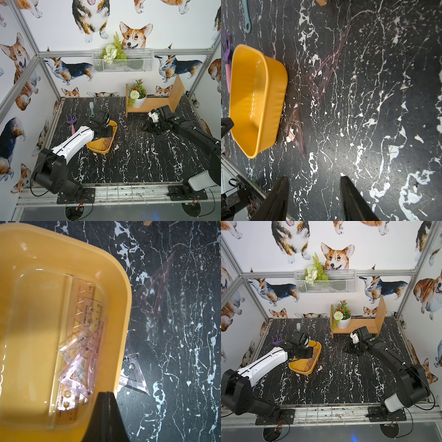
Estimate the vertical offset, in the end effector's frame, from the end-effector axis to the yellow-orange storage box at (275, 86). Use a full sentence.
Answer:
In the eye-in-hand camera, the up/down gap between the gripper's aim and the yellow-orange storage box at (275, 86) is 0.5 in up.
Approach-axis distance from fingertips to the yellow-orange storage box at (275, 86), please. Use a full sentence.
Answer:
Measured along the approach axis, the fingertips are short of the yellow-orange storage box at (275, 86) by 8.1 in.
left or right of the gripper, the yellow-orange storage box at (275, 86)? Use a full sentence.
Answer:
To line up with the yellow-orange storage box at (275, 86), the gripper must shift left.
